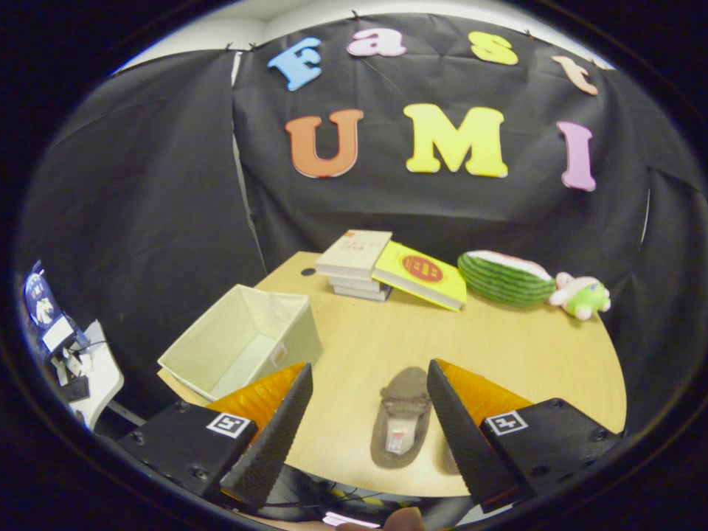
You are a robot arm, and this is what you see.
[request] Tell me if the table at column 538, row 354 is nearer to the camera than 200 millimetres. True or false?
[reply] false
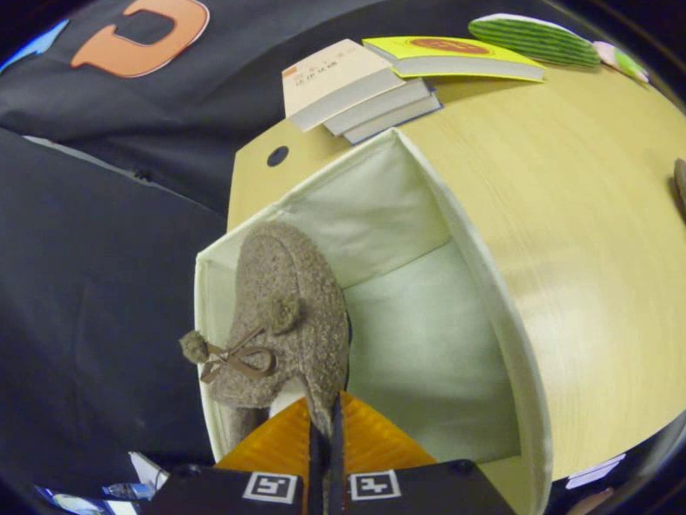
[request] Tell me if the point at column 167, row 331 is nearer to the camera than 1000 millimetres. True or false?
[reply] true
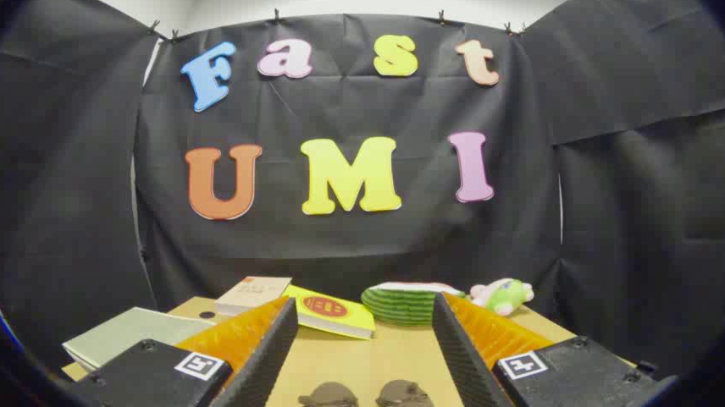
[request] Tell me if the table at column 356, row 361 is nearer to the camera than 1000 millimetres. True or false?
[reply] true
